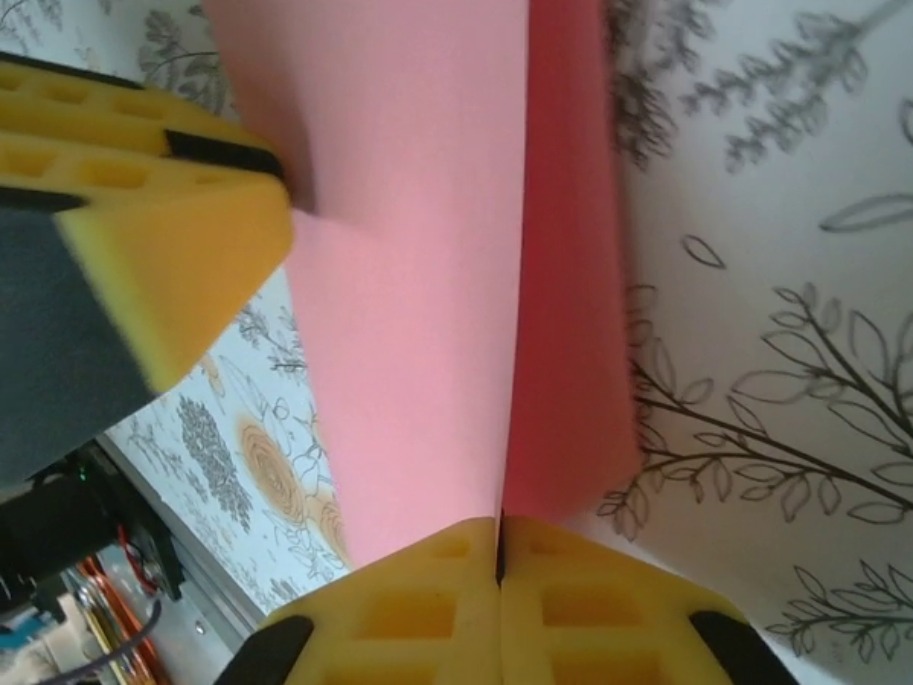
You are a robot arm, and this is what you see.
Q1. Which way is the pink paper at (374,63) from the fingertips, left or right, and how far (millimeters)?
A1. left: 20 mm

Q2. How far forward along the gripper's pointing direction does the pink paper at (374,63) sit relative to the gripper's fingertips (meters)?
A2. around 0.033 m

